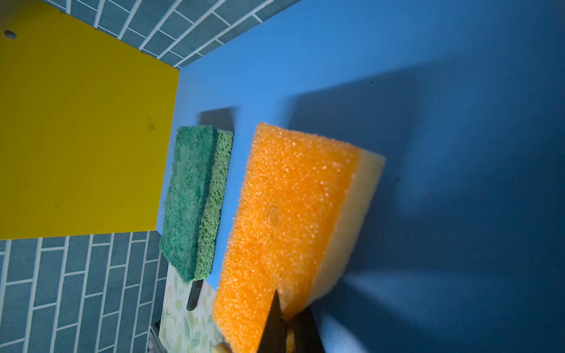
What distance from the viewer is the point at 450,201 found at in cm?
7.1

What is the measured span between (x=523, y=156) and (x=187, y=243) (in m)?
0.192

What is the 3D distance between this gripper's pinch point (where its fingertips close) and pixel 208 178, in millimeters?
100

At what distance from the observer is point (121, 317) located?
584 millimetres

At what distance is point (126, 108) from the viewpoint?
0.739 ft

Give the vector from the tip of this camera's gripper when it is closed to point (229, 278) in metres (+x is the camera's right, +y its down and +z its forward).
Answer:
(-0.029, -0.004, 0.011)

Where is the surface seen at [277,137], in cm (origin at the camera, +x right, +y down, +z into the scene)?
(-0.5, -2.1, 9.3)

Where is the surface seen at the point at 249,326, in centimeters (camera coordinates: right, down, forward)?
(-1.7, 6.0, 9.0)

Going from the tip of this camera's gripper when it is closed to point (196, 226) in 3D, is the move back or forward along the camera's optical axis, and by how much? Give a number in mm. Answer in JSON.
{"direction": "forward", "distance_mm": 61}

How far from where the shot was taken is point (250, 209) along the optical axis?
10.2 centimetres

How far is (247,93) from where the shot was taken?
0.513 ft

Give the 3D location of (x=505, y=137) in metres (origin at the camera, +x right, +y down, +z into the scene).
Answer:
(0.069, -0.014, 0.063)

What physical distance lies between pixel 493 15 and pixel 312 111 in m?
0.073

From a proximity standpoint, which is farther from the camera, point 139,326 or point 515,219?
point 139,326

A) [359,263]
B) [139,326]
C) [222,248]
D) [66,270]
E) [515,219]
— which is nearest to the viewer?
[515,219]

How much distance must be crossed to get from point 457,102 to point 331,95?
54 millimetres

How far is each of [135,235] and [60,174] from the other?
18.29 inches

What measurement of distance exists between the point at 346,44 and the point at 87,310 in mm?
794

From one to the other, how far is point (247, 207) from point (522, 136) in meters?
0.105

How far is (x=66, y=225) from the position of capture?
204 mm

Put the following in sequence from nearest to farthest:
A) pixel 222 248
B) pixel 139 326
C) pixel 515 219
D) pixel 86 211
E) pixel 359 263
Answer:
1. pixel 515 219
2. pixel 359 263
3. pixel 222 248
4. pixel 86 211
5. pixel 139 326

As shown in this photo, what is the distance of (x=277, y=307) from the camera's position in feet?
0.259

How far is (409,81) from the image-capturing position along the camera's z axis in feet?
0.271

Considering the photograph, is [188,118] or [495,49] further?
[188,118]

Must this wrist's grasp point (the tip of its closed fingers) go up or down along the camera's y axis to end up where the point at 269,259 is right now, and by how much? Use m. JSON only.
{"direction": "up", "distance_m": 0.021}

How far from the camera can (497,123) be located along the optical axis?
0.065m

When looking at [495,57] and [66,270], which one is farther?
[66,270]
